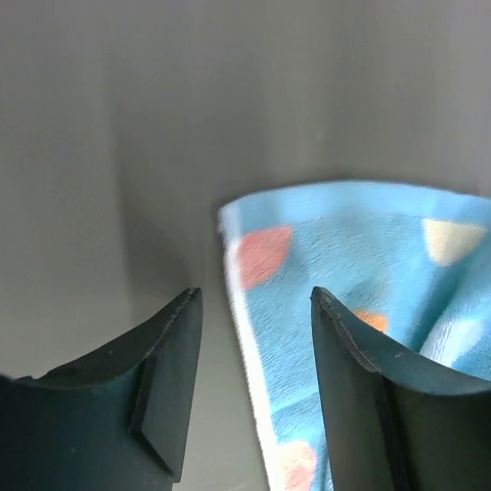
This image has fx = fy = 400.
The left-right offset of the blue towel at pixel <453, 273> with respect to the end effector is 10 cm right.
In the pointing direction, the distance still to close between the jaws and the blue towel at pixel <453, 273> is 4 cm.
